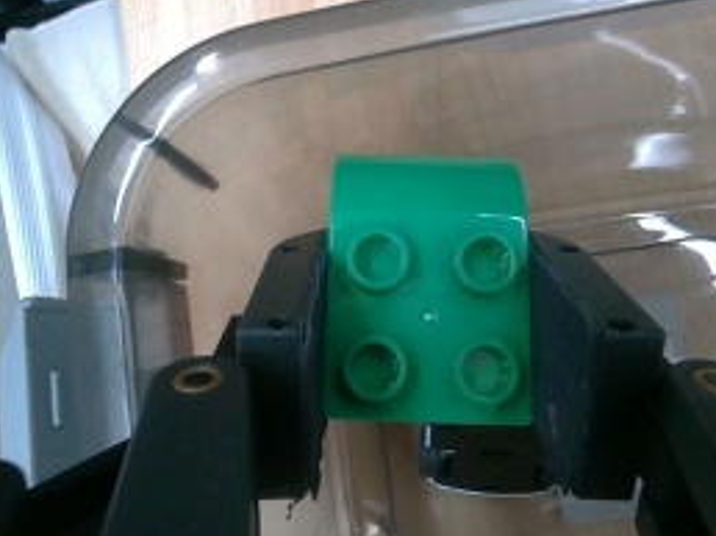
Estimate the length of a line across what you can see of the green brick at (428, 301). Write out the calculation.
Real size ≈ 5.0 cm
Edges: (428, 159), (428, 420)
Size in the image = 420 − 159 = 261 px
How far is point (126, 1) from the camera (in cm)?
24.3
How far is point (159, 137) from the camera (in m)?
0.099
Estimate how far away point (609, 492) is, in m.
0.079
